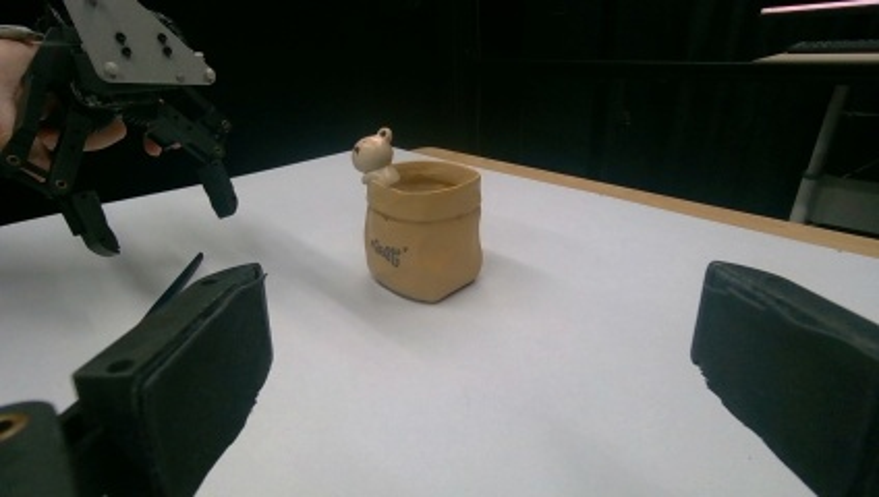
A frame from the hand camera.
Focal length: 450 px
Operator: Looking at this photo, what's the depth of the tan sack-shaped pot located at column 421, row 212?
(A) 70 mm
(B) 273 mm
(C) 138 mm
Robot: B
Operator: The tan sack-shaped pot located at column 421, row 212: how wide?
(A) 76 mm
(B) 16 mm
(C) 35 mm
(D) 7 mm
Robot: A
